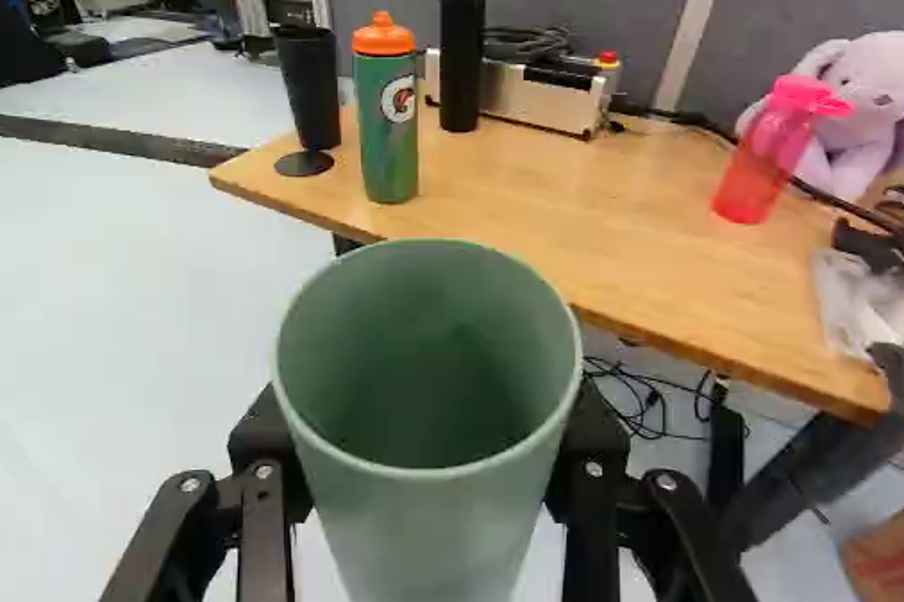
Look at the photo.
the black cup at (306, 50) width, estimated - 0.069 metres
the plush toy at (899, 86) distance from viewpoint - 0.487 metres
greater camera distance (the pink bottle at (776, 140), the green cup at (426, 368)) - the pink bottle
